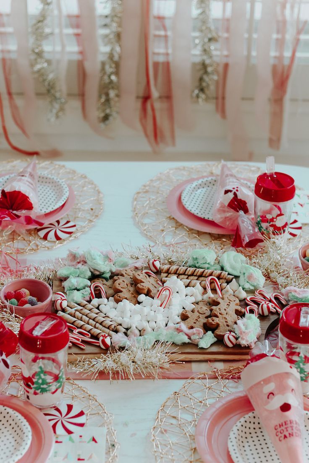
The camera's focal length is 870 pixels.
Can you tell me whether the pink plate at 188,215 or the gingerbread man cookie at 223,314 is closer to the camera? the gingerbread man cookie
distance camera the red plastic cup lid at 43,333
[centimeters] 147.2 cm
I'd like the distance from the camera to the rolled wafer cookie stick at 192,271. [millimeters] 1800 mm
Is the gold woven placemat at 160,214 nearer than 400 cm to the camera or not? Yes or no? yes
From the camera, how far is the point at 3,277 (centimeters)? 180.3 cm
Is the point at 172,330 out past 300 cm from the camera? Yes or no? no
